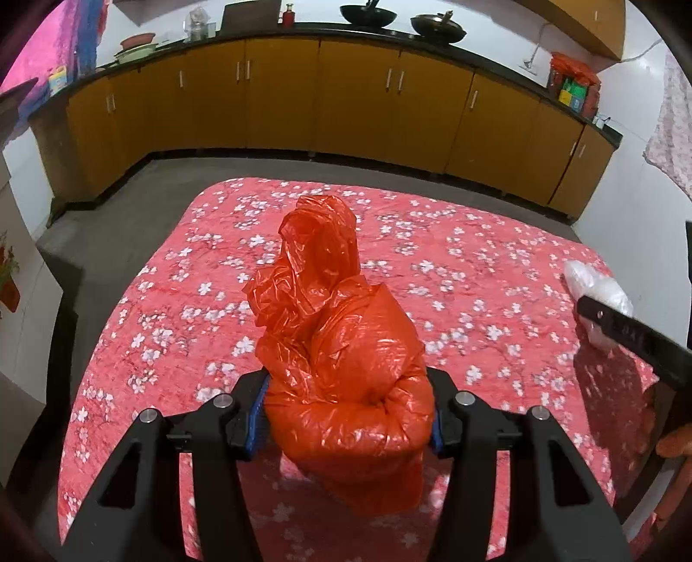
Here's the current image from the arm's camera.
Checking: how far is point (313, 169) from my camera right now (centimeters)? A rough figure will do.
Approximately 134 cm.
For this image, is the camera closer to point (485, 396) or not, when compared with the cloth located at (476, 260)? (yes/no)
Yes.
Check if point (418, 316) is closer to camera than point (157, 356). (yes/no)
No.
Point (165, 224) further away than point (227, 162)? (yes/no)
No.
